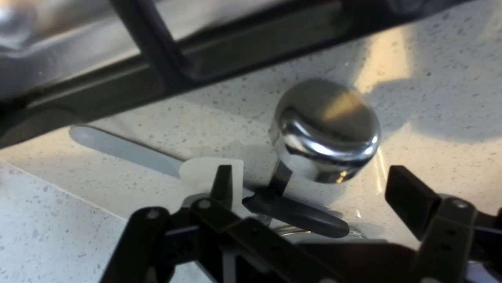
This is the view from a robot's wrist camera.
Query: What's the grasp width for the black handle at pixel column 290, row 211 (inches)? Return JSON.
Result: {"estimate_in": 0.9}
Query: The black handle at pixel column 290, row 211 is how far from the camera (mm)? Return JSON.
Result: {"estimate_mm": 282}
